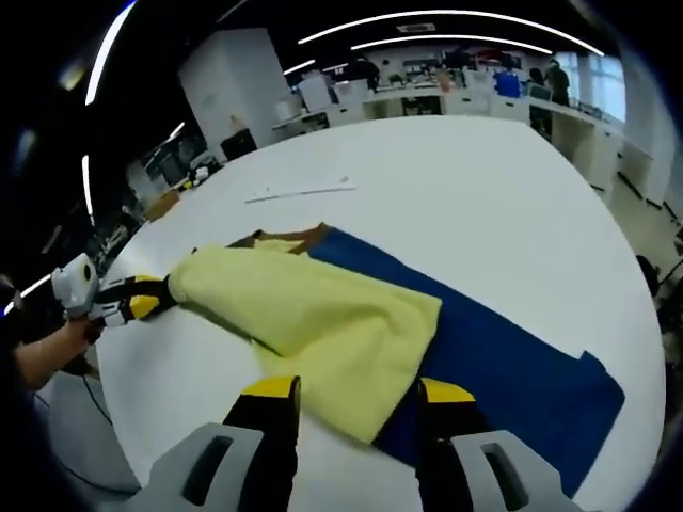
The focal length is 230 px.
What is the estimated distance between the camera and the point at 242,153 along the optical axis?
2198 mm

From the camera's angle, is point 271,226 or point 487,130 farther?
point 487,130

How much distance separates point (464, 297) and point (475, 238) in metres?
0.083

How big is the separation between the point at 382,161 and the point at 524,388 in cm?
43.4

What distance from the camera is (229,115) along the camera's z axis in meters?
2.015

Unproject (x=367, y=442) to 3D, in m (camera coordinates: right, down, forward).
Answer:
(0.009, 0.105, 0.112)

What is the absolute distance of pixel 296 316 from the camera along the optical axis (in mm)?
175

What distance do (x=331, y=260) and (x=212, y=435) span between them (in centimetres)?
20.8

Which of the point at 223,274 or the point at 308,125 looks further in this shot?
the point at 308,125

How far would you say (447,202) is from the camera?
0.889 feet

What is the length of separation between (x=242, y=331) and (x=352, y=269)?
0.433 feet

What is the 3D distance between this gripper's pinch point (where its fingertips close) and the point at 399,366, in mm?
23

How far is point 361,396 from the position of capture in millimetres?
131

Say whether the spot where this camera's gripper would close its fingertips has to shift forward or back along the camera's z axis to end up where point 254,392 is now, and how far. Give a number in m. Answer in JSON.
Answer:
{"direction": "back", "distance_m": 0.045}

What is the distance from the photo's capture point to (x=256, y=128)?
7.142 feet

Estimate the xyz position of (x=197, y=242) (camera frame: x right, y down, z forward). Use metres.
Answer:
(-0.349, -0.070, 0.423)

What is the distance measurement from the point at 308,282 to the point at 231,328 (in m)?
0.112

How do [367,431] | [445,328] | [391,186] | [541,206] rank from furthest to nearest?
[391,186], [541,206], [445,328], [367,431]

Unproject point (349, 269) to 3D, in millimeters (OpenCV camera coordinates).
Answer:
(-3, -4, 228)

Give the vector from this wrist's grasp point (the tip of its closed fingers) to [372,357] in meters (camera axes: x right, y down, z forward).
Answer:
(0.002, 0.002, 0.018)

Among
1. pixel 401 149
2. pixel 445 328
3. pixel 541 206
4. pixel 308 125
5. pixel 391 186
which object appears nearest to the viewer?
pixel 445 328

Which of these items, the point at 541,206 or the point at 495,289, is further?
the point at 541,206

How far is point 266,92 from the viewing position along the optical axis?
209.0cm

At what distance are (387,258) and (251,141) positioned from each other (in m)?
2.826

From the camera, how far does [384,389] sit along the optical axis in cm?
13.1

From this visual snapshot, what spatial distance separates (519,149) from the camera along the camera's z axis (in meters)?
0.346

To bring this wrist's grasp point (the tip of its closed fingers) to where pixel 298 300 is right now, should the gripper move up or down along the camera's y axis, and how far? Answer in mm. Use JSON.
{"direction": "up", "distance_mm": 34}
